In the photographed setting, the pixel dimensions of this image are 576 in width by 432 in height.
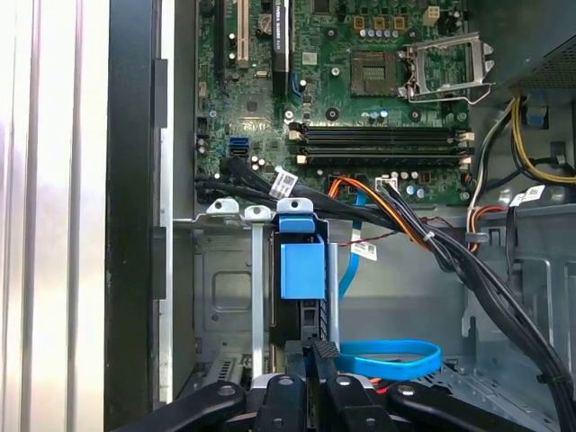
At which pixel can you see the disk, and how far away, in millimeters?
(301, 307), 172 millimeters

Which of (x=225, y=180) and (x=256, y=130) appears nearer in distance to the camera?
(x=225, y=180)

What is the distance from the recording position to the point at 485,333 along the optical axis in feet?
0.89

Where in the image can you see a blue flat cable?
[391, 357]

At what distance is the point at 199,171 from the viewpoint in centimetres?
30.5

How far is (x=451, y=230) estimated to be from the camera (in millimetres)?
323

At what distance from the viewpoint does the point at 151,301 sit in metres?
0.15

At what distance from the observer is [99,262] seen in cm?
32.0

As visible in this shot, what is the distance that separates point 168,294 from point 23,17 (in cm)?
34.3

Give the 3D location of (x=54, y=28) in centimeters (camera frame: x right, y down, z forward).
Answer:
(-21.8, -18.1, 33.1)

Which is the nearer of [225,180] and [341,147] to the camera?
[225,180]

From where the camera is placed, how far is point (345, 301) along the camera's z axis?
0.33 metres

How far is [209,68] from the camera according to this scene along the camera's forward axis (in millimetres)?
314

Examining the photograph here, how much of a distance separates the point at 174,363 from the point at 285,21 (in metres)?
0.23

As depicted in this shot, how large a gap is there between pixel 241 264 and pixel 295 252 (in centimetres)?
16.3

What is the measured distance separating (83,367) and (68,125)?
22.0 centimetres

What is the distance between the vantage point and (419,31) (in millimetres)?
323

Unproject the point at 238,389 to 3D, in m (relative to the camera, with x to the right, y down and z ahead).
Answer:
(-0.015, 0.050, 0.106)

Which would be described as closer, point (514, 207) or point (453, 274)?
point (514, 207)
